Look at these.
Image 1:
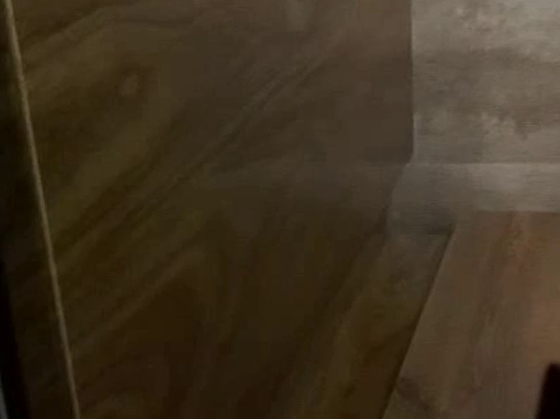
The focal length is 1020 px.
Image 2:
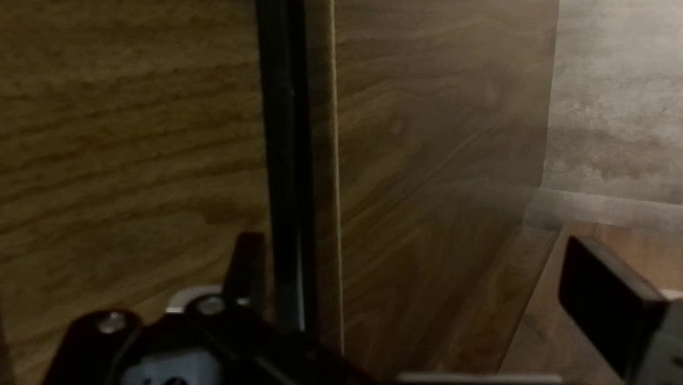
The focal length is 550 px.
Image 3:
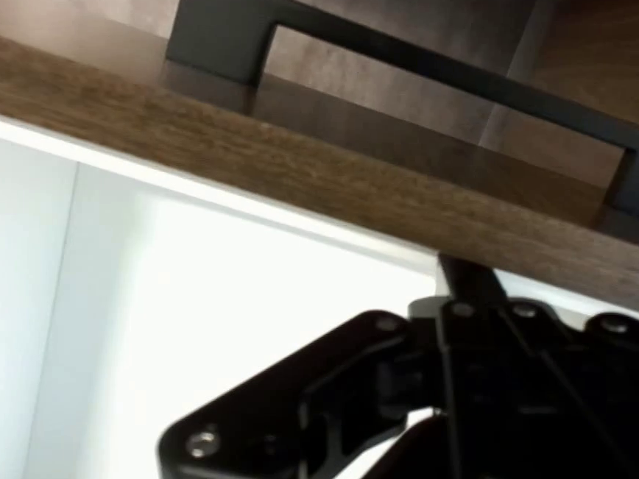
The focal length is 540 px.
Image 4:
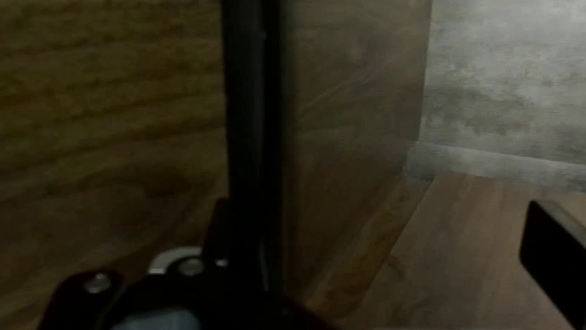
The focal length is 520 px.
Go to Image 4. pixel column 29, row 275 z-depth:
176 millimetres
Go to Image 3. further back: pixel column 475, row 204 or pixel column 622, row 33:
Pixel column 622, row 33
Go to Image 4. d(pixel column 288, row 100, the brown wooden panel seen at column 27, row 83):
202 millimetres
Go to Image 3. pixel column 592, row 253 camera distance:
142 millimetres
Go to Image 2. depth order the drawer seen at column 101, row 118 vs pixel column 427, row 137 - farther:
Pixel column 427, row 137
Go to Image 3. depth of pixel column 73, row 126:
143 millimetres
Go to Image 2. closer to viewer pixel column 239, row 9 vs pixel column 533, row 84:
Pixel column 239, row 9
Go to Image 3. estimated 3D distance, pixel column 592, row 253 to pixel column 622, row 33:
542 millimetres
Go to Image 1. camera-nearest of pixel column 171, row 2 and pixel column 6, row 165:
Pixel column 6, row 165
